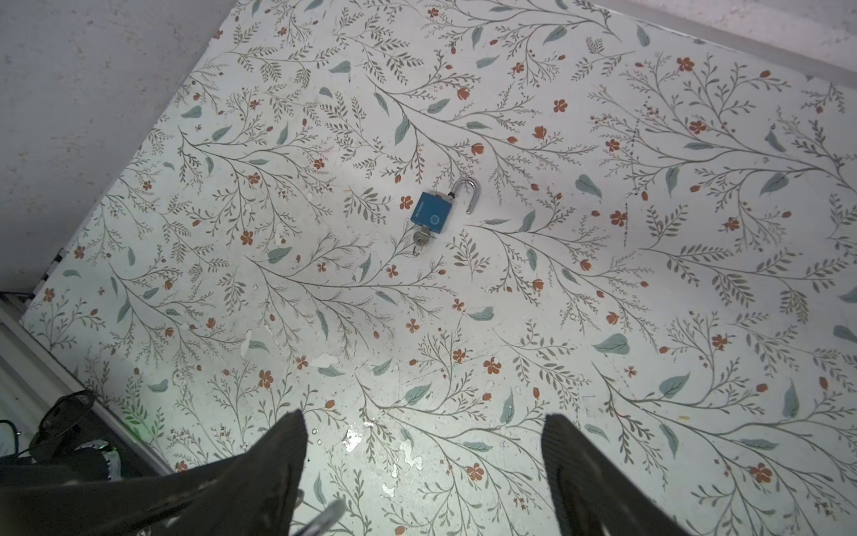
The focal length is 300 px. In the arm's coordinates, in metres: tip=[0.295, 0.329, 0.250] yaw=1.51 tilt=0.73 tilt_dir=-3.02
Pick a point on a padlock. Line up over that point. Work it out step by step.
Padlock: at (433, 207)
Where the gripper would land: (458, 369)
Gap right in the image ≈ -0.022 m
Gap up in the image ≈ 0.165 m
Image right, in the arm's axes = (cos(yaw), sin(yaw)) = (cos(1.51), sin(1.51)) = (0.061, 0.998)
Image up, in the arm's axes = (-sin(yaw), cos(yaw)) = (-0.998, 0.061)
Move = gap right × image right + gap up × image up = -0.022 × (0.061, 0.998) + 0.165 × (-0.998, 0.061) = (-0.166, -0.012) m
New position = tip + move = (0.295, 0.329) + (-0.166, -0.012) = (0.129, 0.317) m
Distance to move = √((-0.166)² + (-0.012)²) = 0.166 m
Lined up before moving (within 0.02 m)? 0.166 ≥ 0.02, so no
